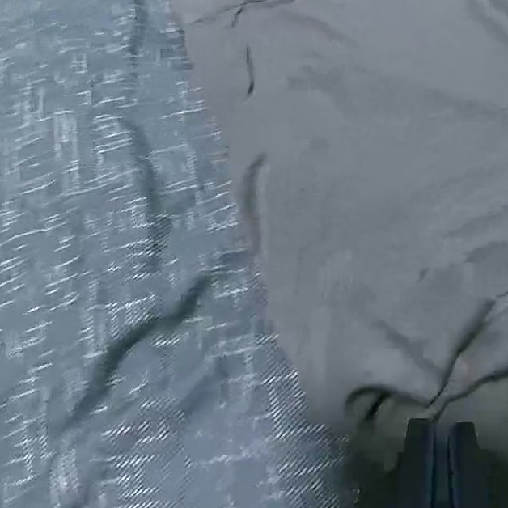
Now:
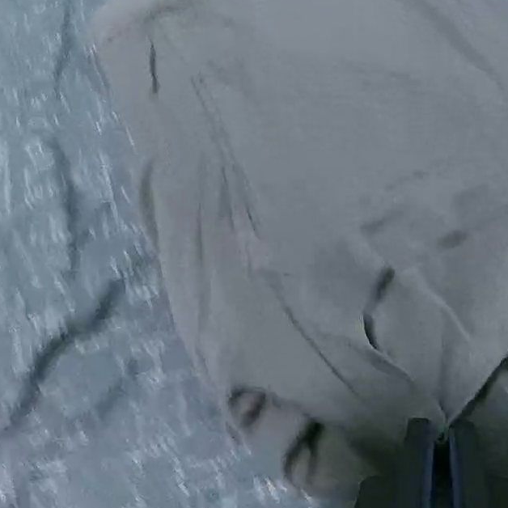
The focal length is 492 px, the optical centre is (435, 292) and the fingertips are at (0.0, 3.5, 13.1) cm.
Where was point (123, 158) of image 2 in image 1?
[208, 148]
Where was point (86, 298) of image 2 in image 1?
[168, 290]
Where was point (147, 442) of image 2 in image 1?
[237, 443]
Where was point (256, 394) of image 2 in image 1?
[370, 399]
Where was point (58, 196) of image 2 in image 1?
[137, 179]
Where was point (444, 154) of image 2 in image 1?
out of view
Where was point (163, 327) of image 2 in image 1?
[256, 328]
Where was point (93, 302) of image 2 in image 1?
[177, 294]
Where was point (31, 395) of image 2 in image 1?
[102, 385]
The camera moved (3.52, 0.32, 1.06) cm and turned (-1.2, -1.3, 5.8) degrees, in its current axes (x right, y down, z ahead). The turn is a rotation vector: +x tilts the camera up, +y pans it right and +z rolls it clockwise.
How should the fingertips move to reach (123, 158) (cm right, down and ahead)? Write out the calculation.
Same point in image 1: (208, 148)
Lens distortion: too large to triangulate
Estimated depth: about 16.0 cm
Right of the camera: about -12.2 cm
Down from the camera: about -5.2 cm
Offset = (right, down, depth) - fingertips = (-12.2, -5.2, 16.0) - (0.0, 3.5, 13.1) = (-12.2, -8.7, 2.9) cm
Between the fingers? no
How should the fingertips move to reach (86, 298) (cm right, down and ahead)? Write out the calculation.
Same point in image 1: (168, 290)
Lens distortion: too large to triangulate
Estimated depth: about 13.8 cm
Right of the camera: about -12.0 cm
Down from the camera: about 0.2 cm
Offset = (right, down, depth) - fingertips = (-12.0, 0.2, 13.8) - (0.0, 3.5, 13.1) = (-12.0, -3.3, 0.7) cm
Between the fingers? no
